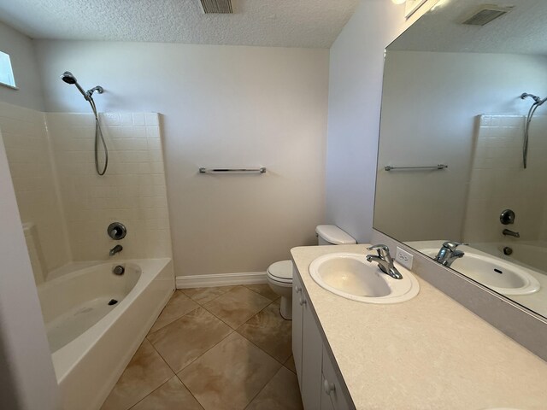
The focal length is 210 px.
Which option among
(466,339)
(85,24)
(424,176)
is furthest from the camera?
(85,24)

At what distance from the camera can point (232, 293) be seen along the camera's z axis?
2.06m

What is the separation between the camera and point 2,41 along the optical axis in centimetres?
150

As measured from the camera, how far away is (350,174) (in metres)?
1.57

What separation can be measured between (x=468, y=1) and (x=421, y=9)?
8.0 inches

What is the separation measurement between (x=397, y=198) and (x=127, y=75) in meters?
2.32

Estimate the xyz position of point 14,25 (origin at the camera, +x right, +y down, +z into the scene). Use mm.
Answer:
(-1920, -1336, 1524)

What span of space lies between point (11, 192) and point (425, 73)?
1.62 metres

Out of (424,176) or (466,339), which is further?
(424,176)

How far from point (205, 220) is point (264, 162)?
83 cm

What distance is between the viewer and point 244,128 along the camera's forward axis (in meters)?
1.94

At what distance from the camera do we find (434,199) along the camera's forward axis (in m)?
0.92

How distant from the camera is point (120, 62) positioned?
1762 mm

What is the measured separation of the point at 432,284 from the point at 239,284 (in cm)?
177

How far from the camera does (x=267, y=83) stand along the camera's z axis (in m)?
1.90

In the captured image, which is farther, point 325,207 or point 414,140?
point 325,207

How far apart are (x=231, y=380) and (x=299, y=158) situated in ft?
5.88

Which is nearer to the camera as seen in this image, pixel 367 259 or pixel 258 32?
pixel 367 259

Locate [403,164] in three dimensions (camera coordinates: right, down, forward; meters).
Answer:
(0.68, -0.21, 1.08)

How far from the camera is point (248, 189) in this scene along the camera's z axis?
205cm

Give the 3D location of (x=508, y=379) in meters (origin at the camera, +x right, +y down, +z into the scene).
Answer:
(0.54, 0.40, 0.47)

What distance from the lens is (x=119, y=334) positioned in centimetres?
127

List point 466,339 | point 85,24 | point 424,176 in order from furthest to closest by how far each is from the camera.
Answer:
point 85,24, point 424,176, point 466,339
